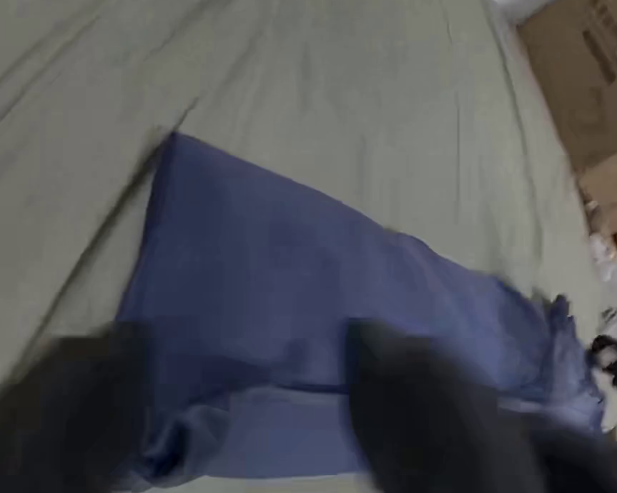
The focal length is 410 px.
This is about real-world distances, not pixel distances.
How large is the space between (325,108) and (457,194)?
0.193m

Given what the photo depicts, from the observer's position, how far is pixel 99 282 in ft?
0.573

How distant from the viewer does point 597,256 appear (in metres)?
0.847

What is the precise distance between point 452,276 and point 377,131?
0.148m

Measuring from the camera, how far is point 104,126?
19.3 centimetres

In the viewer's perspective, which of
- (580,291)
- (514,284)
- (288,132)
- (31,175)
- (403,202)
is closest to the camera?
(31,175)

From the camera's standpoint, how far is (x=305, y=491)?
0.217 m

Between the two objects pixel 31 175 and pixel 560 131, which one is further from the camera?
pixel 560 131

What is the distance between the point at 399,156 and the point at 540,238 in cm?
36.0

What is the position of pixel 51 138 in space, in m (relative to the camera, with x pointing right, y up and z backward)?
(-0.130, 0.050, -0.172)

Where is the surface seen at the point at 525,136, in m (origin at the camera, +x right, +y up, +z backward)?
(0.429, 0.190, -0.709)

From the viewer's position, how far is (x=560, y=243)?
0.657 m

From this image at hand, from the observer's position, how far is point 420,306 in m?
0.308

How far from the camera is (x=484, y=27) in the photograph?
33.39 inches

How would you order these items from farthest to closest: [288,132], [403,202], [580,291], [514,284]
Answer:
[580,291], [514,284], [403,202], [288,132]

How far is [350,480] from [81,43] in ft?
1.039

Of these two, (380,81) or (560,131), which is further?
(560,131)

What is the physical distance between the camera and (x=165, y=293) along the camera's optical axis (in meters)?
0.190

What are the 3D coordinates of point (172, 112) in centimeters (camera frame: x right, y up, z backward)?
(-8.1, 7.9, -22.5)

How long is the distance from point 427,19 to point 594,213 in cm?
86.3

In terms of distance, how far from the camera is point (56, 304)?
0.519 feet

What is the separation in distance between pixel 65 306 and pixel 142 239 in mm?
52
